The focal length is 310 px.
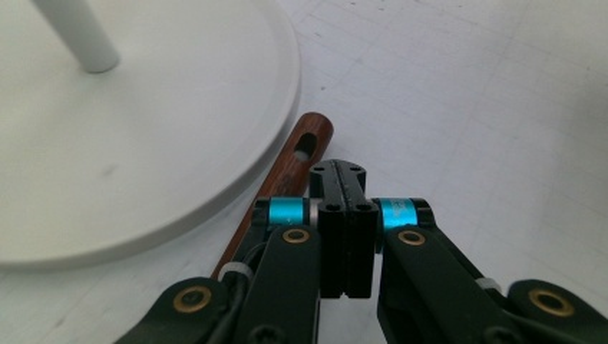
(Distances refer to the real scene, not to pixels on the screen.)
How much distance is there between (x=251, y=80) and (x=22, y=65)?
11.7 cm

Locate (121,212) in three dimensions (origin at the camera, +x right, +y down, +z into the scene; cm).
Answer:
(-7.2, 1.6, 12.1)

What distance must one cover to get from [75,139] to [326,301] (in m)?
0.129

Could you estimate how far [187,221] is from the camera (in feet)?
0.412

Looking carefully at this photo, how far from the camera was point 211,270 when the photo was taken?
12.4 centimetres

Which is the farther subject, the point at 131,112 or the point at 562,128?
the point at 562,128

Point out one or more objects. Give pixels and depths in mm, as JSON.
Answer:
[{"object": "brown wooden handle", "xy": [301, 154], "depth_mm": 127}]

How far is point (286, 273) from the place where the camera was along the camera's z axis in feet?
0.189

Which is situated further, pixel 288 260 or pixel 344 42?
pixel 344 42

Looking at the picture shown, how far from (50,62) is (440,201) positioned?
8.12 inches

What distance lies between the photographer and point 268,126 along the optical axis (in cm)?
14.5

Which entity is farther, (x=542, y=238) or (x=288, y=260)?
(x=542, y=238)

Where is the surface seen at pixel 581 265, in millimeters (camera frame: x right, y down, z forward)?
(118, 40, 132)

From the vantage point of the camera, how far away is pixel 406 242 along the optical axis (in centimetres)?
6.8

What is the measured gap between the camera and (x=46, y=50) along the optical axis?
0.533ft

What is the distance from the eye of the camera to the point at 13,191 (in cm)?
12.4

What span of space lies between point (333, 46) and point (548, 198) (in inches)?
5.49

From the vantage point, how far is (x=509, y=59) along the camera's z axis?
0.192 m
